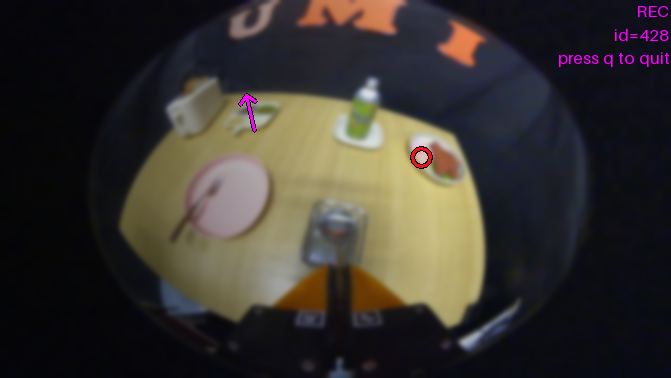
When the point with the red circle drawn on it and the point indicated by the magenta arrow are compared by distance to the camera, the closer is the point with the red circle drawn on it.
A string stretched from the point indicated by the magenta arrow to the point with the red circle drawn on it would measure 70 cm.
